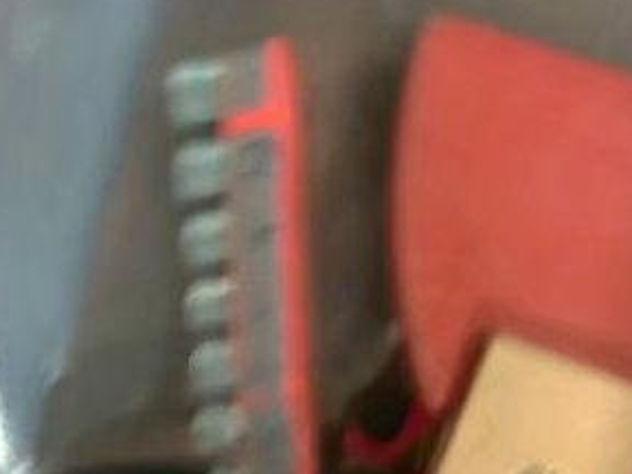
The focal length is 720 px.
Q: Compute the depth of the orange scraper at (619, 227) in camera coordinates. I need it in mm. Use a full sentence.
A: The orange scraper at (619, 227) has a depth from the camera of 121 mm.
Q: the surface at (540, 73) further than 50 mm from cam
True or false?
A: True.
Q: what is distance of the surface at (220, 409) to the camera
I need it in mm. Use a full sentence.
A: The distance between the camera and the surface at (220, 409) comes out to 137 mm.
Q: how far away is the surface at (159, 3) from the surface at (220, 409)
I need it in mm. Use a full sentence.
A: Measured in 3D, the distance from the surface at (220, 409) to the surface at (159, 3) is 88 mm.
